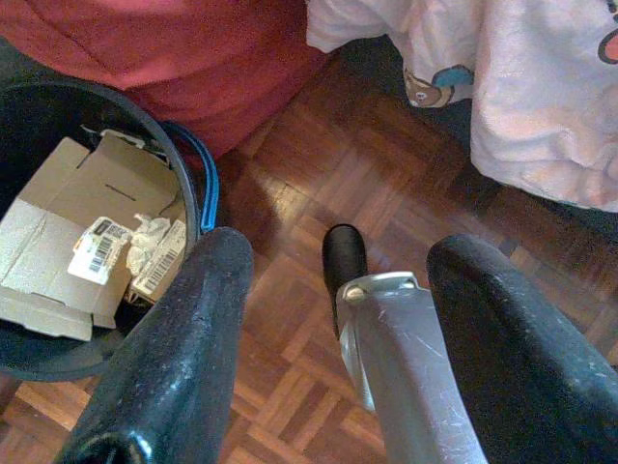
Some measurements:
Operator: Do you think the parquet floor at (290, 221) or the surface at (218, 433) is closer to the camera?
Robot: surface at (218, 433)
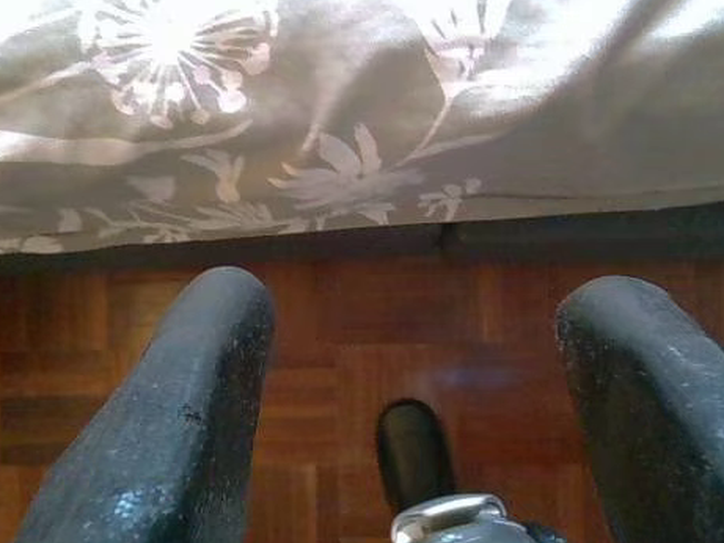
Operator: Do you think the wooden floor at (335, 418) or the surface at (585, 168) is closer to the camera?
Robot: surface at (585, 168)
